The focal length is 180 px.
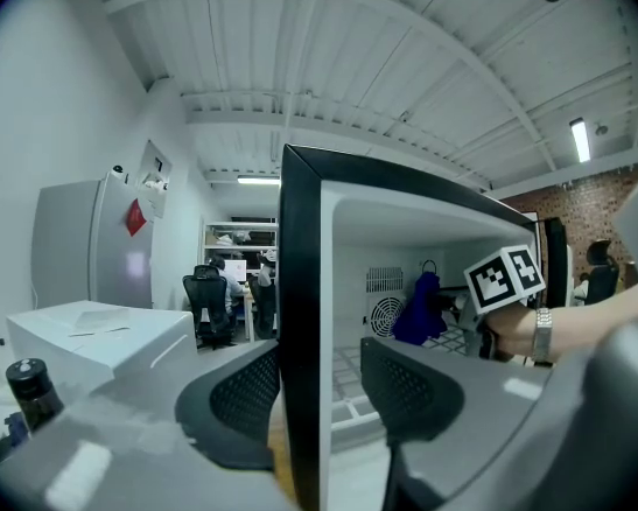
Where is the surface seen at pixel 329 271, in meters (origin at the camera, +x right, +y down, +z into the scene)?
(0.006, 0.008, 0.093)

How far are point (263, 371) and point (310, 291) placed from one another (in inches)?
1.85

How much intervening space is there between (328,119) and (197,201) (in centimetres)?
241.0

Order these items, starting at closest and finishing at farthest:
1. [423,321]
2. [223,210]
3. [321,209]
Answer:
1. [321,209]
2. [423,321]
3. [223,210]

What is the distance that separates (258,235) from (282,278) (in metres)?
3.71

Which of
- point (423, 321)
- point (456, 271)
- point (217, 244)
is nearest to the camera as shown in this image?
point (423, 321)

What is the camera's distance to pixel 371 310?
318mm

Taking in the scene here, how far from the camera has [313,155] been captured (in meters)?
0.09

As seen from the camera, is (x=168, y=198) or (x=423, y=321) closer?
(x=423, y=321)

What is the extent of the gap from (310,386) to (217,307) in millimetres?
2142

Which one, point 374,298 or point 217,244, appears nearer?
point 374,298

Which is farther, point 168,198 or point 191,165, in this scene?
point 191,165

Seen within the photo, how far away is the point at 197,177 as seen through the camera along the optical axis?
97.94 inches

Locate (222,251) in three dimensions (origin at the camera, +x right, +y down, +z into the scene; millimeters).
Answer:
(-1851, -70, 3122)

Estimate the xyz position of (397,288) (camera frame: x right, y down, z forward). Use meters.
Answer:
(0.161, 0.069, 0.345)

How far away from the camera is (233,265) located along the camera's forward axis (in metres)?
2.90

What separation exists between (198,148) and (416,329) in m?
3.37

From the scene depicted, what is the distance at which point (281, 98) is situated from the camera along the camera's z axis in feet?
5.00

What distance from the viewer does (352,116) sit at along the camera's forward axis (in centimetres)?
178.1

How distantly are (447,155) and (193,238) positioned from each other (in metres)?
4.38

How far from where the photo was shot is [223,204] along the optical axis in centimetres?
348.6

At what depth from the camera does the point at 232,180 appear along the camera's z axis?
3.11 metres

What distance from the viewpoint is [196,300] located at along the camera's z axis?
171.2cm
